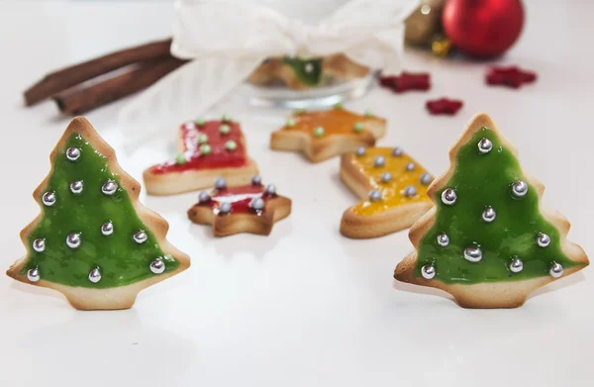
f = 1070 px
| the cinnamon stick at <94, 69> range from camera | 0.525 metres |
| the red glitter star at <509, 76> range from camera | 0.544 metres |
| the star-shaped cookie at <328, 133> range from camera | 0.479 metres |
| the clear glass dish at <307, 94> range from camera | 0.529 metres |
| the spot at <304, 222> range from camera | 0.430 metres |
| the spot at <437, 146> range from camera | 0.483 metres |
